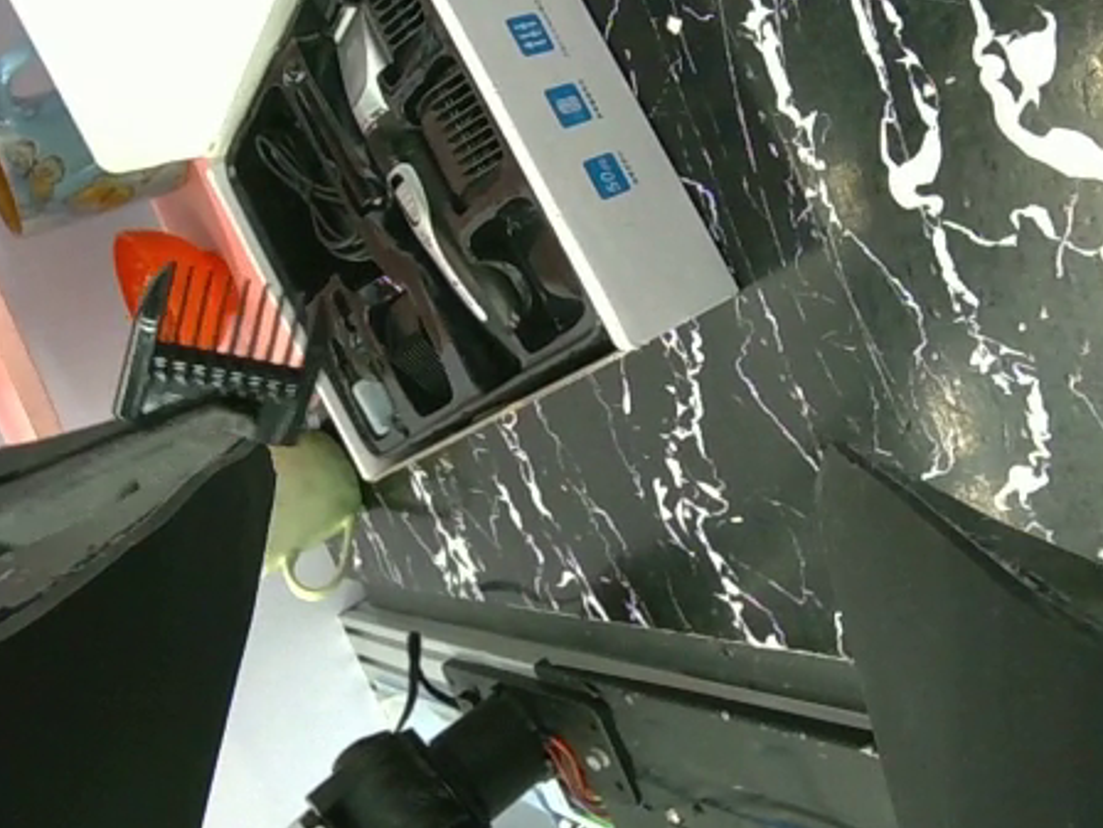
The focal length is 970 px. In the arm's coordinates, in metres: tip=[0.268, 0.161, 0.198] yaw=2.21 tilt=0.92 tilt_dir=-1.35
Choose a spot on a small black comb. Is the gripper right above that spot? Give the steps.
Small black comb: pixel (210, 353)
Where the gripper would land: (1086, 162)
Error right in the picture: about -0.132 m
Error up in the picture: about -0.043 m
Picture right, in the arm's axes = (cos(yaw), sin(yaw)) = (cos(2.21), sin(2.21)) = (-0.597, 0.803)
Picture up, in the arm's axes = (-sin(yaw), cos(yaw)) = (-0.803, -0.597)
Move = error right * picture right + error up * picture up = -0.132 * (-0.597, 0.803) + (-0.043) * (-0.803, -0.597) = (0.113, -0.080) m
New position = tip + move = (0.268, 0.161) + (0.113, -0.080) = (0.381, 0.081) m
Length of the move = sqrt(0.113^2 + (-0.080)^2) = 0.138 m
Lined up (within 0.02 m)? 0.138 >= 0.02, so no
